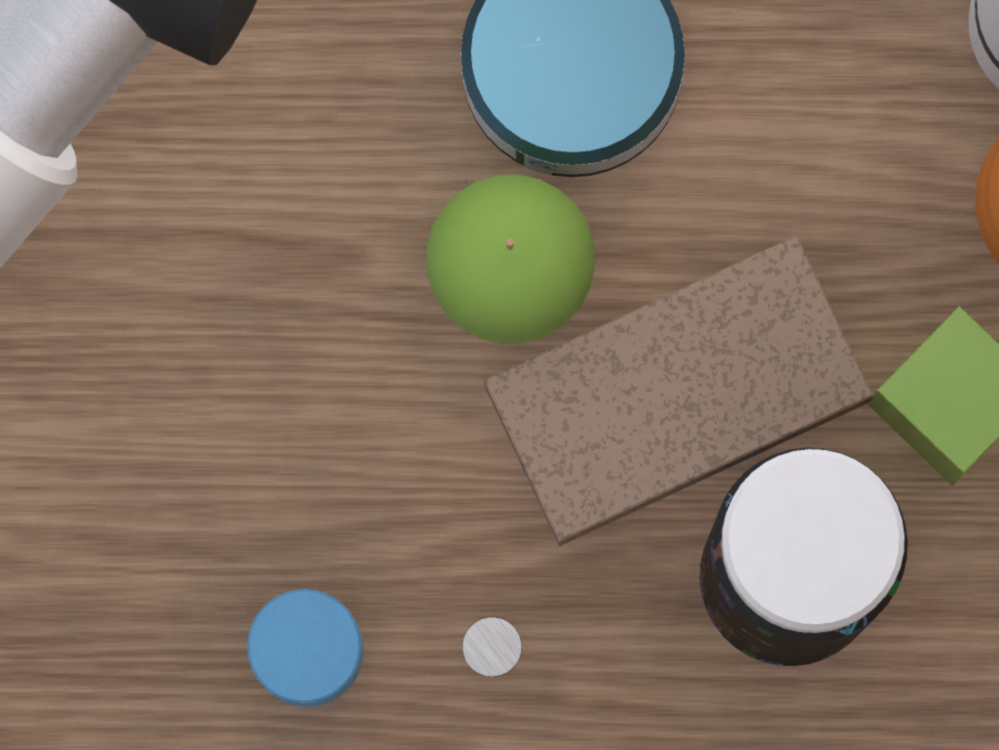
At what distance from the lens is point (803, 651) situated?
155.4 cm

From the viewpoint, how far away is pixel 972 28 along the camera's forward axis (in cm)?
165.2

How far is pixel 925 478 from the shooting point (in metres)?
1.646

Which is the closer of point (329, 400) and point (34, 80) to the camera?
point (34, 80)

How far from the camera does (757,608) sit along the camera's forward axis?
1.487 m

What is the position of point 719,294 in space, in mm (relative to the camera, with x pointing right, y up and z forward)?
(83, 30, 1635)

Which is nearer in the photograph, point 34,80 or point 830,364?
point 34,80

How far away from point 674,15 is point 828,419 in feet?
0.538

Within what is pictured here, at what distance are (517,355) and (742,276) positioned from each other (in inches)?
3.63

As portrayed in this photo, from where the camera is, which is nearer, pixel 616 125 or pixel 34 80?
pixel 34 80

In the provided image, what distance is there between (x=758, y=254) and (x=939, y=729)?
0.630 feet

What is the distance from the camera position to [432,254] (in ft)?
5.304

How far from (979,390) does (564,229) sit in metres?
0.165

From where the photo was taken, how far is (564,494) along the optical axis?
1625 millimetres

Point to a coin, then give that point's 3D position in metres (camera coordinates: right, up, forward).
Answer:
(492, 646), at (-0.003, -0.103, 1.637)

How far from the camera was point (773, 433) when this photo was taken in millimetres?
1627

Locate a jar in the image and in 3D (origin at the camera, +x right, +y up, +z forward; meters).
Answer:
(802, 556), at (0.104, -0.062, 1.488)

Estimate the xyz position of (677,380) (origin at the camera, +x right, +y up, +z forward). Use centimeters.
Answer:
(6.7, -0.2, 163.0)

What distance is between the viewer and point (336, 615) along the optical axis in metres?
1.612
